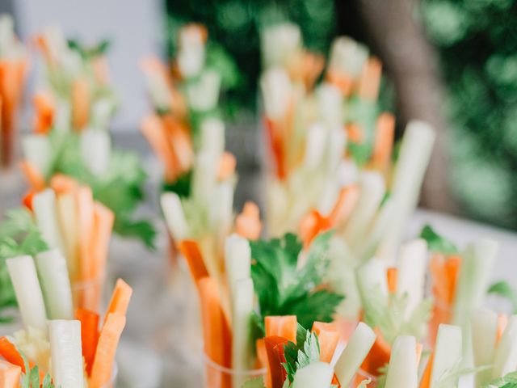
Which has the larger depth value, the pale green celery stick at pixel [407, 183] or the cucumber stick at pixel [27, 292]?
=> It's the pale green celery stick.
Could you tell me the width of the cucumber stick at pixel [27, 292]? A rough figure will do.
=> 1 centimeter
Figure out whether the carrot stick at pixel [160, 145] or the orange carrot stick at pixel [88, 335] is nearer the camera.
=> I'd say the orange carrot stick.
